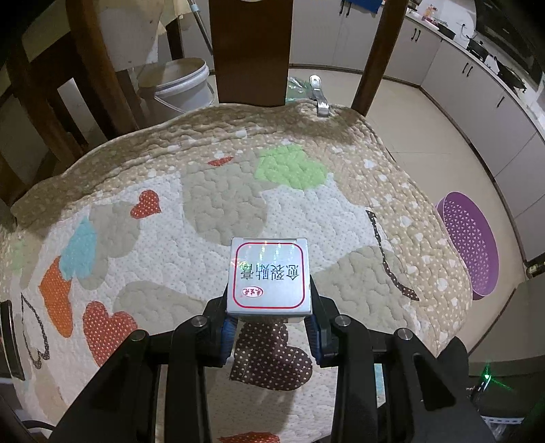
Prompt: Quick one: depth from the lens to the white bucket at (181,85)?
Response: about 56.1 centimetres

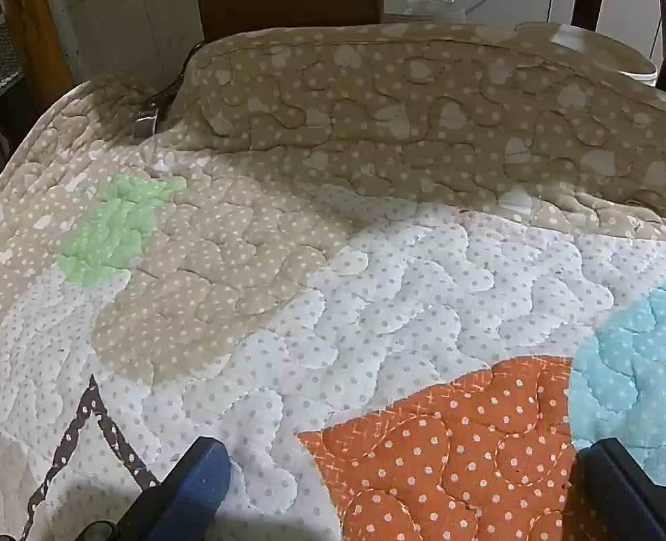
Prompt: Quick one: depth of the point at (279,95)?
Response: about 19.0 centimetres

